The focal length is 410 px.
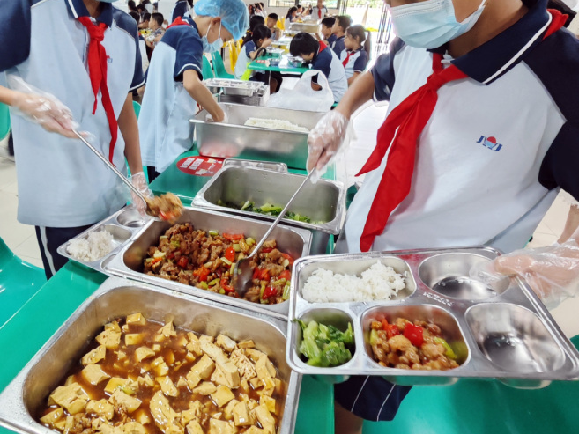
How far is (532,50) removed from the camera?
1072mm

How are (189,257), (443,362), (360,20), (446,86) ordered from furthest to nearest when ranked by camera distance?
(360,20) → (189,257) → (446,86) → (443,362)

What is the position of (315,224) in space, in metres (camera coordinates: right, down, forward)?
(0.09, 0.03, 1.75)

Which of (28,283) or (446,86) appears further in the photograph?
(28,283)

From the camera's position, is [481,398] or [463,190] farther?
[481,398]

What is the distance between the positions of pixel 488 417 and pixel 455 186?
827mm

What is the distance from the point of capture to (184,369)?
1.13m

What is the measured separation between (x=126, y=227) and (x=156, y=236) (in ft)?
0.45

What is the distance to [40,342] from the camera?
106cm

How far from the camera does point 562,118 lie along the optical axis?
3.49ft

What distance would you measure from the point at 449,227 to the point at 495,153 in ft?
0.88

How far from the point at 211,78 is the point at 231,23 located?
69 cm

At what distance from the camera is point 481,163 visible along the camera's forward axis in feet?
3.90

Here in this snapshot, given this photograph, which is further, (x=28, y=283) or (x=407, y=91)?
(x=28, y=283)

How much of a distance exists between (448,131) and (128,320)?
1096 millimetres

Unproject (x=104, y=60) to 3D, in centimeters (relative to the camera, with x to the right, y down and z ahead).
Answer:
(-78, -66, 157)

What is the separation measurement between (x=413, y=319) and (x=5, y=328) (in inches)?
44.7

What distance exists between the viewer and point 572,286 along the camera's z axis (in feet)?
3.87

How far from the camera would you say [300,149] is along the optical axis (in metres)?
2.48

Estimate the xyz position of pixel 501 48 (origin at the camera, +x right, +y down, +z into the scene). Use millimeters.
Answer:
(507, -419, 1069)

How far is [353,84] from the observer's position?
1.87 m

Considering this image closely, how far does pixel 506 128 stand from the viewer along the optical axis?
114cm

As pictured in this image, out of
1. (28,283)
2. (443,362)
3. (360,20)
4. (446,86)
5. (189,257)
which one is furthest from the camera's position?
(360,20)
